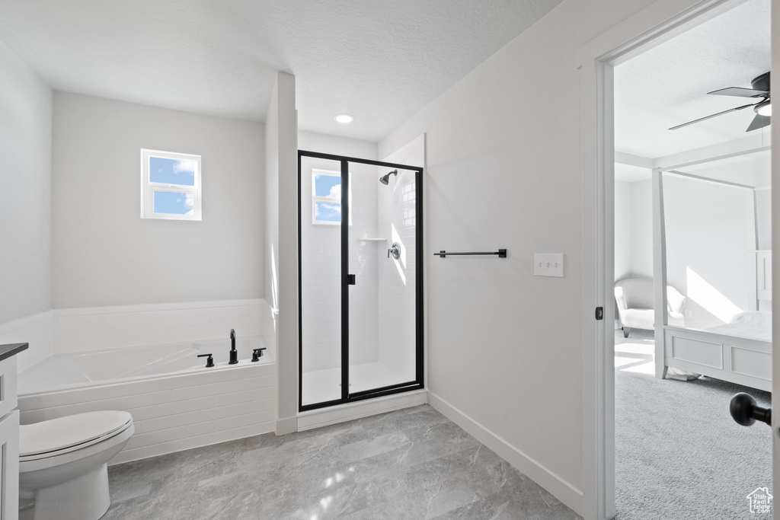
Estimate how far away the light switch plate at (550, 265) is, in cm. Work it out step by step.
Endpoints: (533, 265), (564, 265)
Real size ≈ 15.9 cm
Size in pixels = 564 - 533 = 31 px
Focal length ≈ 350 px
Depth = focal length × real size / size in pixels = 350 × 15.9 / 31 = 179.5 cm
